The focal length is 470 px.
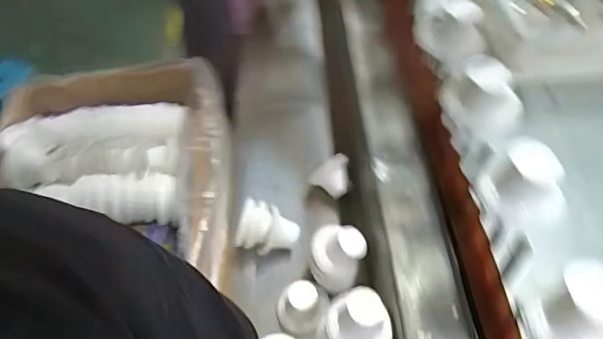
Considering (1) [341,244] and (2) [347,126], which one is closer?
(1) [341,244]

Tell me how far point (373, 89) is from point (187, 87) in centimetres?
37.2

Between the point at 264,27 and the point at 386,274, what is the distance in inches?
35.05

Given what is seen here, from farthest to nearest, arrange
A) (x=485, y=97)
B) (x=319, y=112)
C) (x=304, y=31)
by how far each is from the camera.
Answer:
(x=304, y=31) > (x=319, y=112) > (x=485, y=97)

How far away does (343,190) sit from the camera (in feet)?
3.212

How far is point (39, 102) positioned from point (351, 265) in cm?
74.7

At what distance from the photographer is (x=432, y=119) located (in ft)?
2.666

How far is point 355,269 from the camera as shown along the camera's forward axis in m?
0.802

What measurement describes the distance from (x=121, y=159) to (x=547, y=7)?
93.3 cm

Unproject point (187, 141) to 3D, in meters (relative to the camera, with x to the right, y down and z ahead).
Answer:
(-0.211, -0.053, 0.868)

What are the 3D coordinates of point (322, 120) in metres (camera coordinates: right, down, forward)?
(0.057, -0.133, 1.260)

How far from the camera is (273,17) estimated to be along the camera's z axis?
1.352 meters

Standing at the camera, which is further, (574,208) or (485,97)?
(574,208)

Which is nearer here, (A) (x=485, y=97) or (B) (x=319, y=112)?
(A) (x=485, y=97)

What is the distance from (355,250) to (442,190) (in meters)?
0.176

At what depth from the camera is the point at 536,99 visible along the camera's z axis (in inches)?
40.28

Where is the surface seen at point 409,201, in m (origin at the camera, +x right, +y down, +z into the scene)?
(0.185, 0.055, 0.804)

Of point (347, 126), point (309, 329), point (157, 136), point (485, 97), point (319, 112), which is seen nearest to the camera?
point (485, 97)

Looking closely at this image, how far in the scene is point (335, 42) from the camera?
1440 mm

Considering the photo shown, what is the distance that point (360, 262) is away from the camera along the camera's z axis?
799 mm

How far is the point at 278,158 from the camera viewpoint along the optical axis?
1319 mm

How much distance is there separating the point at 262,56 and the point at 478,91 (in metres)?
0.954

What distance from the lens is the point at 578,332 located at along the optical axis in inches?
16.99
